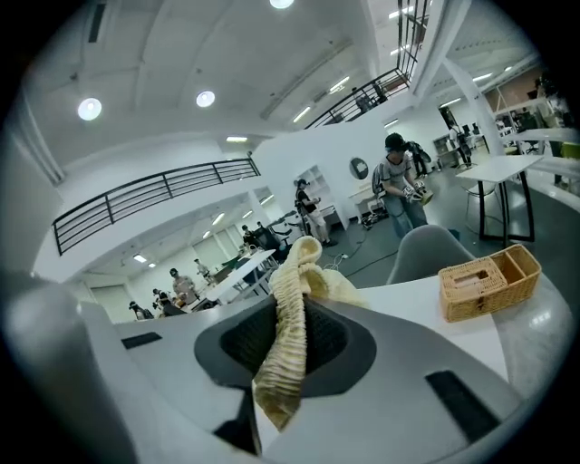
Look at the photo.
Give me the depth of the spot at (402, 286). Roughly is fine.
Answer: 0.4 meters
does the camera sit more than 9 meters from the spot at (225, 119)
(Y/N)
Answer: N
distance from camera to the spot at (193, 190)? Roughly is fine.
Answer: 3.0 meters
Looking at this photo, is the spot at (363, 131) or the spot at (261, 158) farther from where the picture was taken?
Answer: The spot at (261, 158)
What's the distance to the spot at (278, 130) from the camera position? Roughly is fine.
Answer: 6.8 meters
